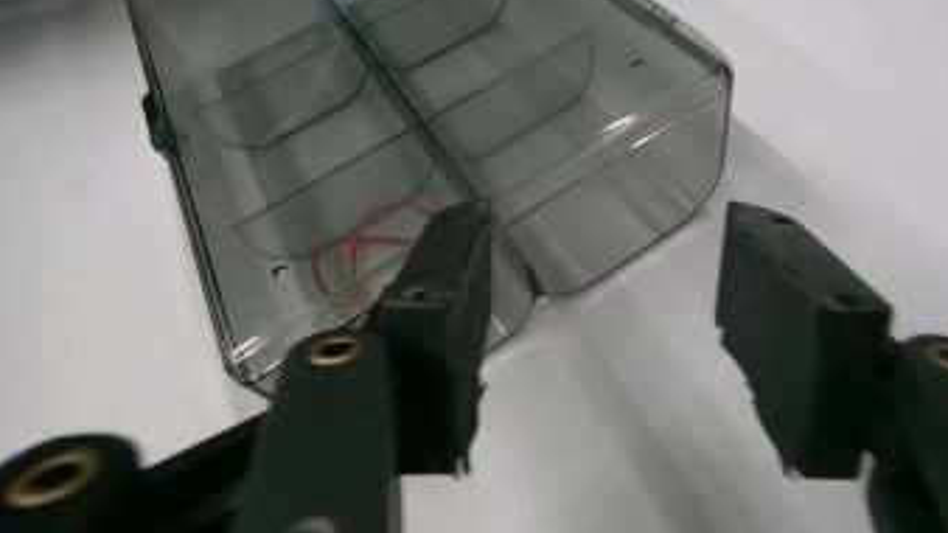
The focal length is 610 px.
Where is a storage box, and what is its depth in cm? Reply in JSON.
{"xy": [405, 63], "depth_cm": 23.3}
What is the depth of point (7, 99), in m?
0.275
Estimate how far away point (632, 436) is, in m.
0.141
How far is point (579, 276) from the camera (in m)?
0.160
